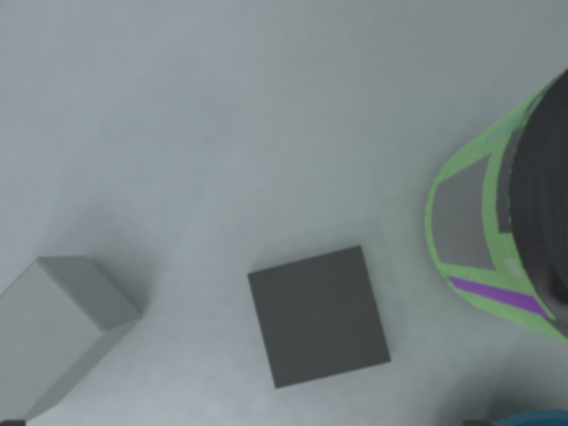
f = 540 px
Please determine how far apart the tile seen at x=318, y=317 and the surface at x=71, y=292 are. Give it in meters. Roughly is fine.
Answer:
Looks like 0.09 meters.
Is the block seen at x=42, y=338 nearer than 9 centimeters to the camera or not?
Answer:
no
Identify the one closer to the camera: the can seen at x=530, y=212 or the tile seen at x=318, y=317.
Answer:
I'd say the can.
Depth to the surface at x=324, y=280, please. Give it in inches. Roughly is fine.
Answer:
Close to 8 inches.
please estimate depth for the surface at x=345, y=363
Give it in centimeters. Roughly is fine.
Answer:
Somewhere near 21 centimeters.
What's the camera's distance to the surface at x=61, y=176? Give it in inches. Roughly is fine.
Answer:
Roughly 9 inches.
